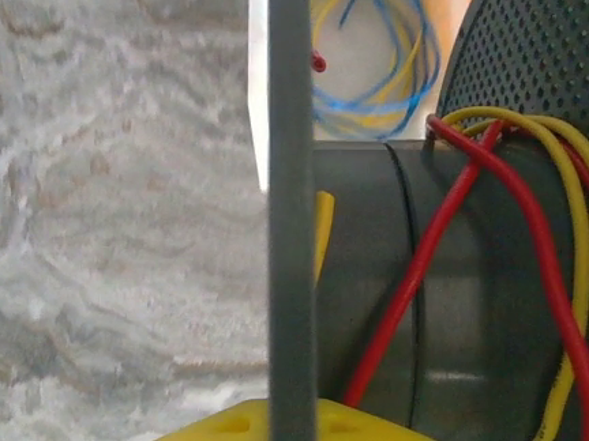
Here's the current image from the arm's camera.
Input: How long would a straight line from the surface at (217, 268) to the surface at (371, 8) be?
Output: 205 millimetres
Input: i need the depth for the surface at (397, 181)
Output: 120 millimetres
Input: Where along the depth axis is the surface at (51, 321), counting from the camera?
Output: 365 millimetres
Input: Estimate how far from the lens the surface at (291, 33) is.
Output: 51 millimetres
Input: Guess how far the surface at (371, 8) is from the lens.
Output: 364 millimetres
